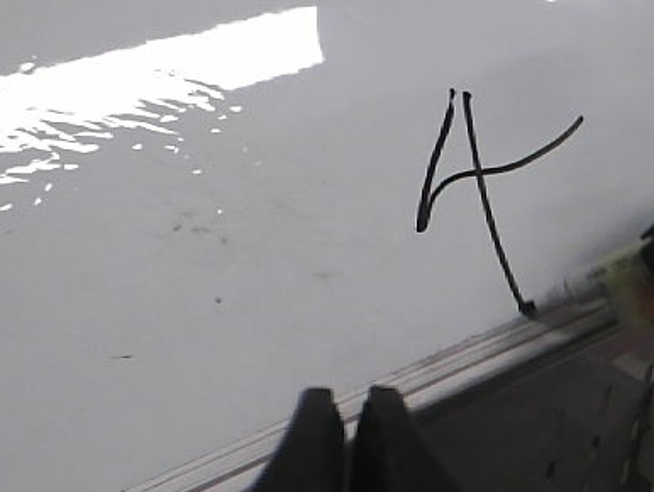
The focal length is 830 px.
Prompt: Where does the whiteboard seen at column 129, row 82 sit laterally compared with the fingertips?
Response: left: 8.7 centimeters

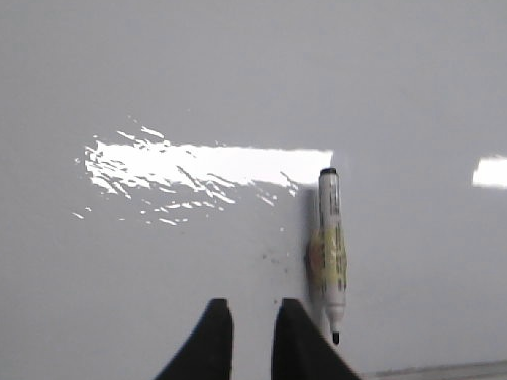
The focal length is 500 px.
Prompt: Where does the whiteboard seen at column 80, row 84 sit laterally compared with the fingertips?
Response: left: 11.9 centimeters

